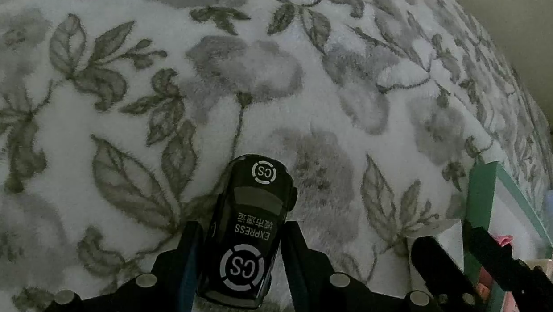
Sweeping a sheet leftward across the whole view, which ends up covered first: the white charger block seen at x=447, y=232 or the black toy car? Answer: the white charger block
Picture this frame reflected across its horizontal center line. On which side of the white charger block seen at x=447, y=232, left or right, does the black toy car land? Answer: left
